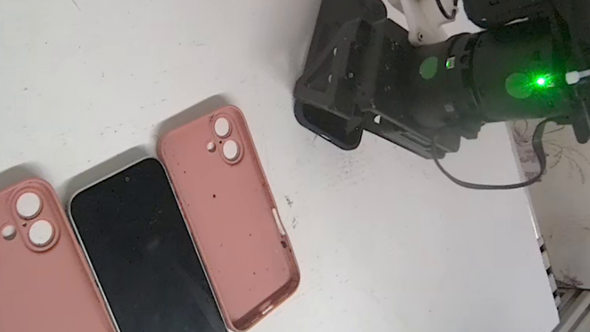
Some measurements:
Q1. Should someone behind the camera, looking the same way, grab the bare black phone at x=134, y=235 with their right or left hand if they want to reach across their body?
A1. Right

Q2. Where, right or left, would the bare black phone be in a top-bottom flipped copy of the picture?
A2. Left

